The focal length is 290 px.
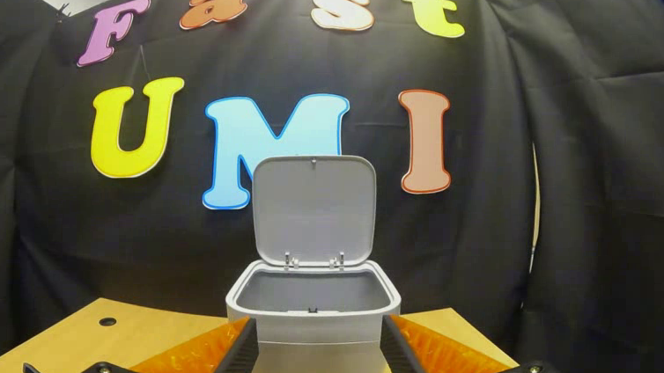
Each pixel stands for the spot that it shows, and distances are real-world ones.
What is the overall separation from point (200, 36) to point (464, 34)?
806mm

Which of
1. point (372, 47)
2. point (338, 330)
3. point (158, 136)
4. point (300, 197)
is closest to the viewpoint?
point (338, 330)

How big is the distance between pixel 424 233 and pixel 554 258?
1.300ft

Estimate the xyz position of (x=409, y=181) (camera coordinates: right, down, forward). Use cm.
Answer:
(19.4, -1.5, 67.6)

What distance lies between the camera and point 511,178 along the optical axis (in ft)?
2.230

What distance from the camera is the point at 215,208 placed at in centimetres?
60.4

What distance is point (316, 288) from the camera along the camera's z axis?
17.28 inches

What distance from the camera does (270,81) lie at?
0.634 m

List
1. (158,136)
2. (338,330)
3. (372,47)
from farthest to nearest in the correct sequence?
(372,47), (158,136), (338,330)

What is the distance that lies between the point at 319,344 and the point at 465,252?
0.640 m

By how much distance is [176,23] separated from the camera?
616 mm

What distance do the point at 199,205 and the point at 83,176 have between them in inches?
15.86

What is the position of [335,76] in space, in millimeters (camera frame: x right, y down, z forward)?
(10, -315, 652)

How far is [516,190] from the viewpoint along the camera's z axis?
671mm

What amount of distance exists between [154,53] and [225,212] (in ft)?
1.898

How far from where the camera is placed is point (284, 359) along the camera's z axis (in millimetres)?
231

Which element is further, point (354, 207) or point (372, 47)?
point (372, 47)

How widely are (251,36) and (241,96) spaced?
217 mm

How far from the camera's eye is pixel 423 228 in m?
0.709

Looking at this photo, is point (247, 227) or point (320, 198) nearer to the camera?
point (320, 198)

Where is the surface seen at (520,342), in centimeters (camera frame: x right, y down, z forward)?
(60.0, 53.5, 58.9)

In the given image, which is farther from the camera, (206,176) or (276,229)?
(206,176)

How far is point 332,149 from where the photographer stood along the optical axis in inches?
24.68
